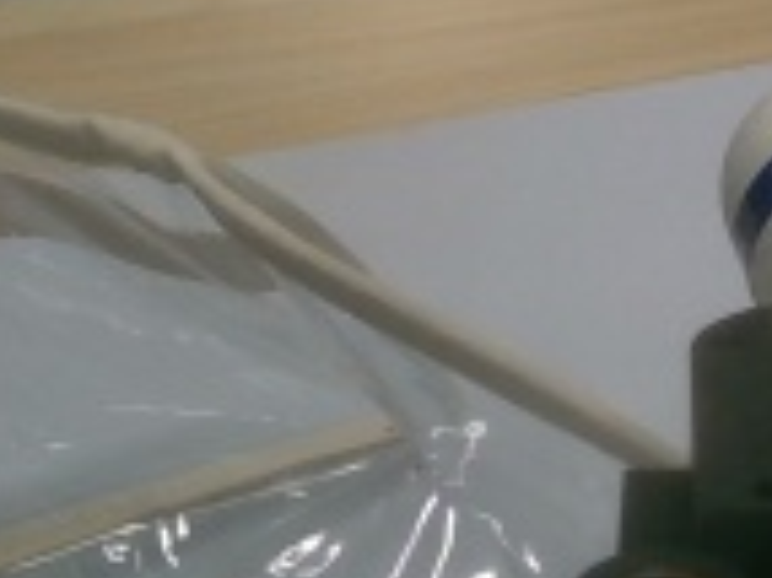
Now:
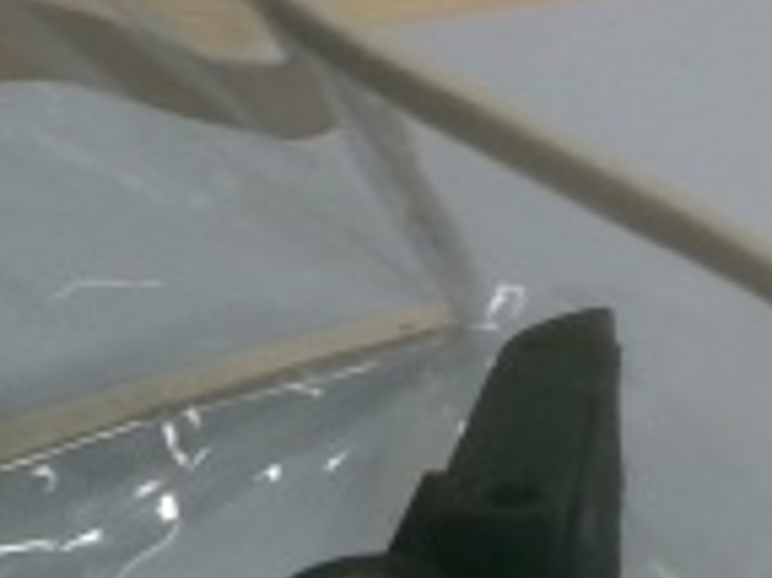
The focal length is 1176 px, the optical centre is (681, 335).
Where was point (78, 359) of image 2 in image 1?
[76, 466]
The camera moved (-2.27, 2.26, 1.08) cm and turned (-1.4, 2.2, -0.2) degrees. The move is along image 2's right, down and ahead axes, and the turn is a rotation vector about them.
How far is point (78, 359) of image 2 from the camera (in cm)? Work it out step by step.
Same point in image 1: (76, 466)
Lens distortion: small
Corrected for the turn = (76, 466) rotated by (1.4, -2.2, 0.2) degrees = (19, 437)
Parallax in y = 437 − 359 = 78 px
Pixels from centre = 437 − 335 = 102 px
Depth = (focal length × move down − pixels from centre × move ahead) / parallax = (1176 × 2.26 − 102 × 1.08) / 78 = (2657.76 − 110.16) / 78 = 2547.6 / 78 = 32.7 cm
